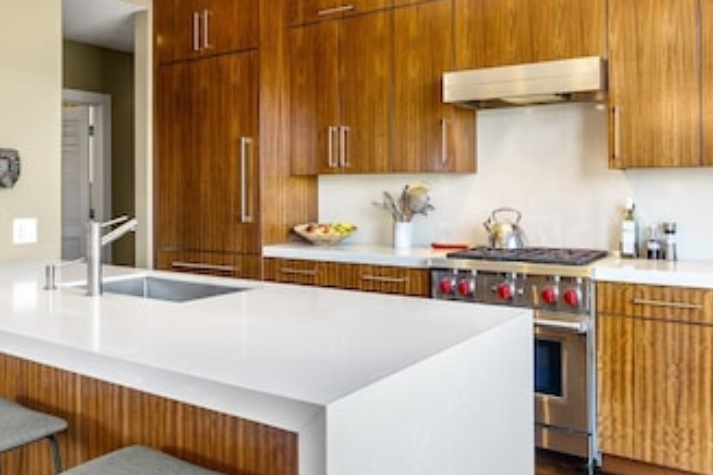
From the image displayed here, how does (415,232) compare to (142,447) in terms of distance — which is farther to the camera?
(415,232)

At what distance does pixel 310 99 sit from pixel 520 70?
133 cm

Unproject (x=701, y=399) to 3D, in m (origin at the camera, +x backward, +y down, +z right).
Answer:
(-2.91, 0.61, 1.31)

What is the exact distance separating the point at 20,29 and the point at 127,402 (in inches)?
77.9

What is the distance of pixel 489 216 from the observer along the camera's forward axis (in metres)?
3.90

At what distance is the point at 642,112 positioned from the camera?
10.5ft

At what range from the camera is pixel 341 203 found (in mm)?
4420

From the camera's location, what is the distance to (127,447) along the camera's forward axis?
64.1 inches

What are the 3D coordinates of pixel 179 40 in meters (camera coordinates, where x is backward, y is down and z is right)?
(-4.24, -1.26, -1.13)

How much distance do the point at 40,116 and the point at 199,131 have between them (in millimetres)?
1297

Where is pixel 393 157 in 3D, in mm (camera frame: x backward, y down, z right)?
(-3915, -452, 195)

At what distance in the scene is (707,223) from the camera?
336 cm

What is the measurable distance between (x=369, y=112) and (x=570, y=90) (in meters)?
1.14

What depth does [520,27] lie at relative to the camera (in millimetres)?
3458

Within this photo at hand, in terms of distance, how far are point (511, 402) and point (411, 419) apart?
1.65 ft

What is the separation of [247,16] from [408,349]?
3.09m

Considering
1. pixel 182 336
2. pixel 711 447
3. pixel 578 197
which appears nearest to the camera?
pixel 182 336

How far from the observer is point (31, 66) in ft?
9.59

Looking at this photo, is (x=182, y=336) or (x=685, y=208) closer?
(x=182, y=336)

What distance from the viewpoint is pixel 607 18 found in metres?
3.25

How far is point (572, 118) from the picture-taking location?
12.0ft

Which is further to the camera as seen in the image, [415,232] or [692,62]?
[415,232]

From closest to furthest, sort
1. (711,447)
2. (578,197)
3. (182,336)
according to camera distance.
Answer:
1. (182,336)
2. (711,447)
3. (578,197)
